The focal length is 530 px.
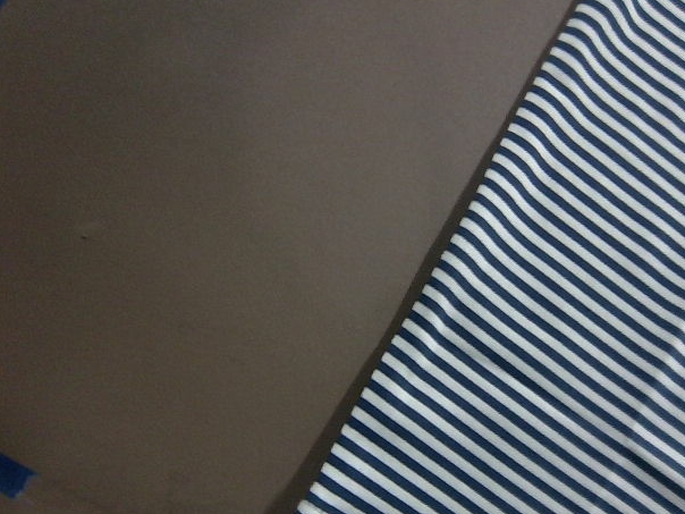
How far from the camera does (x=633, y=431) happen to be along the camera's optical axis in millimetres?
191

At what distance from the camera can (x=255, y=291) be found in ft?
0.587

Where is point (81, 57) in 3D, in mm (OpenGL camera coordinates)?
(-89, 68, -181)

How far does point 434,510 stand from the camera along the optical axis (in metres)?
0.178

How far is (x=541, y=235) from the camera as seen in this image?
0.191 meters

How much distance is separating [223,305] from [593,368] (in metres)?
0.134

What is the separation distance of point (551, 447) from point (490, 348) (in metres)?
0.041

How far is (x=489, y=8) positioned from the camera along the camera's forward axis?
0.626 feet

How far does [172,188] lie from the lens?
0.590 ft

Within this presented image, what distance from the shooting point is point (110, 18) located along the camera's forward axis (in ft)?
0.599

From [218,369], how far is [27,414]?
63mm

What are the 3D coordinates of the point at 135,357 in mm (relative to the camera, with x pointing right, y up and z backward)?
(-69, -33, -175)

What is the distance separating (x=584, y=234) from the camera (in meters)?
0.193

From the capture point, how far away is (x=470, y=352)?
184 mm

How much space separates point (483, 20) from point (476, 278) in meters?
0.093

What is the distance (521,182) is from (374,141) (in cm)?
5.5

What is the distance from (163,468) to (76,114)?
0.400ft

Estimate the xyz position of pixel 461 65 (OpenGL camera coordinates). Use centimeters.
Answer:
(4.2, 6.9, -18.8)
